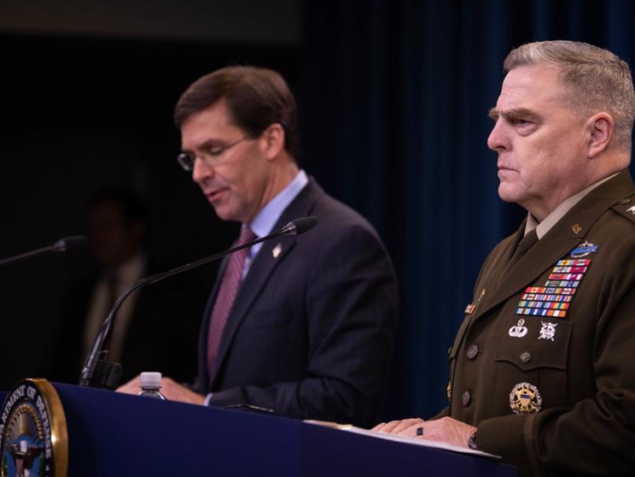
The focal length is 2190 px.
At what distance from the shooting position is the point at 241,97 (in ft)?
19.1

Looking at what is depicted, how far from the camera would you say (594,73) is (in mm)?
3853

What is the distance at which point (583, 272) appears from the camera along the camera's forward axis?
3.61m

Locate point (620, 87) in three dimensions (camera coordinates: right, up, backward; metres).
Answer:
(0.55, 0.27, -3.92)

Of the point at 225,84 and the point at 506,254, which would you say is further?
the point at 225,84

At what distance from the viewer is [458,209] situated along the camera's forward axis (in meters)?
8.68

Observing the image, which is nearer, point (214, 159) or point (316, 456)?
point (316, 456)

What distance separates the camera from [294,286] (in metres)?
5.30

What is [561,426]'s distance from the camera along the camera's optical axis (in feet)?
10.9

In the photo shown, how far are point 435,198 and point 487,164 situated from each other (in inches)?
34.4

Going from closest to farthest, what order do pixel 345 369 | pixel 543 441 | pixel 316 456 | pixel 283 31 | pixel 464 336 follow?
1. pixel 316 456
2. pixel 543 441
3. pixel 464 336
4. pixel 345 369
5. pixel 283 31

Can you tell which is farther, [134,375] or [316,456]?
[134,375]

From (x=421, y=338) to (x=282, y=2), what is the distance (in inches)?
137

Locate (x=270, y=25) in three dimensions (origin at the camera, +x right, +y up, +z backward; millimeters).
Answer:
(-258, 1182, -12143)

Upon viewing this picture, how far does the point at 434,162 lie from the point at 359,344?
393 cm

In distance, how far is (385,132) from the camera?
32.5ft

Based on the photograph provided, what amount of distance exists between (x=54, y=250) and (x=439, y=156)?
4.16 m

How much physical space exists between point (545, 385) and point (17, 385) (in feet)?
2.86

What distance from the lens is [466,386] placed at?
3871 millimetres

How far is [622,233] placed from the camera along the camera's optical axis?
3586mm

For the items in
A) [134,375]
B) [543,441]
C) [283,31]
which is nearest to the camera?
[543,441]

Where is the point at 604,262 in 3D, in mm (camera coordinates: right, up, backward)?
(466, -39, -3543)

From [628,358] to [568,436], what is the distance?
0.15m
